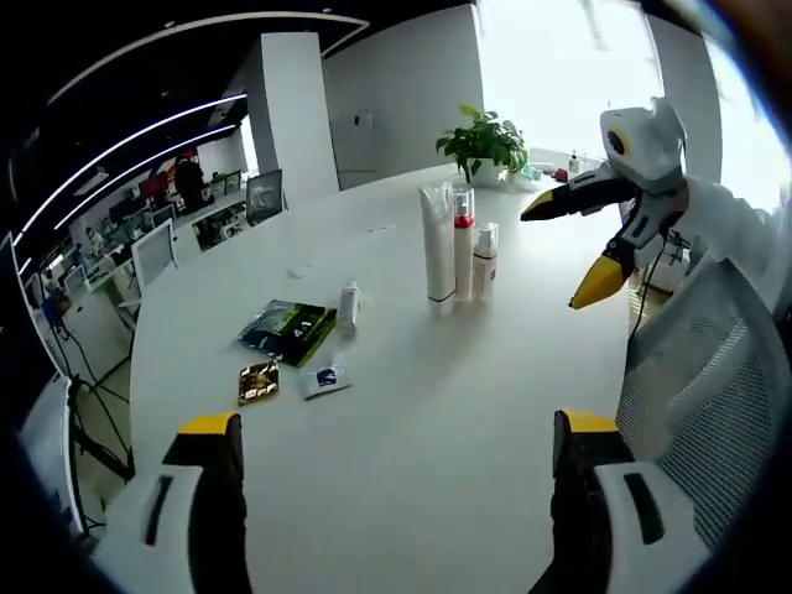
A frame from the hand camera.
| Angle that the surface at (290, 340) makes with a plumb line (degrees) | 88 |
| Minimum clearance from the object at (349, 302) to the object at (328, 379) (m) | 0.051 |
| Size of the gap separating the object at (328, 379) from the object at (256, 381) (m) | 0.030 |
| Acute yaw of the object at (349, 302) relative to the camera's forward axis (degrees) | 3 |
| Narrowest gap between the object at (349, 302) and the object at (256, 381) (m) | 0.095 |
